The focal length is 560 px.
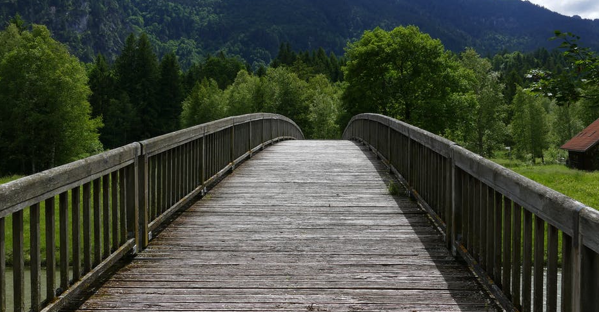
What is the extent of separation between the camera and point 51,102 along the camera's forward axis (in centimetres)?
4506

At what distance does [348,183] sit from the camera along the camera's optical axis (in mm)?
9180

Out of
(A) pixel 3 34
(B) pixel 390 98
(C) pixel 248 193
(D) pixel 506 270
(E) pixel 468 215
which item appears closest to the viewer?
(D) pixel 506 270

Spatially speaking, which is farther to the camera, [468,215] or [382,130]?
[382,130]

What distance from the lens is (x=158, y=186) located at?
19.8 feet

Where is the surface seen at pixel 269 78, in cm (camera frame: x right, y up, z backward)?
(-399, 1058, -7686)

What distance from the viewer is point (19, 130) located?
44364mm

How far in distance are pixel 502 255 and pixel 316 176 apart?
6073mm

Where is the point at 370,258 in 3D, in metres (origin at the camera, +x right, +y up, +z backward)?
(0.62, -0.90, -4.87)

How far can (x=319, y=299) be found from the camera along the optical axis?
388 centimetres

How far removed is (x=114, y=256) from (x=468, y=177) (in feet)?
9.70

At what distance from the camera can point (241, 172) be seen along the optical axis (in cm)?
1032

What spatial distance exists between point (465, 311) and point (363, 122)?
13512 mm

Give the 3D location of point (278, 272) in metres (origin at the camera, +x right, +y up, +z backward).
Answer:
(-0.16, -0.93, -4.50)

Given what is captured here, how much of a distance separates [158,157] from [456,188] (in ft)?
9.86

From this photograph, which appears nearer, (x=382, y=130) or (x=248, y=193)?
(x=248, y=193)

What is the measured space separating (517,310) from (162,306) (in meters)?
2.28

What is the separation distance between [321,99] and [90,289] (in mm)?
60904

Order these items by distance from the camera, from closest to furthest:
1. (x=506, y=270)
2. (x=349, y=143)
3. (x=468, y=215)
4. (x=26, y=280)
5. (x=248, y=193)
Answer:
(x=506, y=270) < (x=468, y=215) < (x=248, y=193) < (x=26, y=280) < (x=349, y=143)

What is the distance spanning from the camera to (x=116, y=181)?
4790 mm

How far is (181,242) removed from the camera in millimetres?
5475

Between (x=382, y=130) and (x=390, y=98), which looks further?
(x=390, y=98)

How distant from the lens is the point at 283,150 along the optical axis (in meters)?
15.1
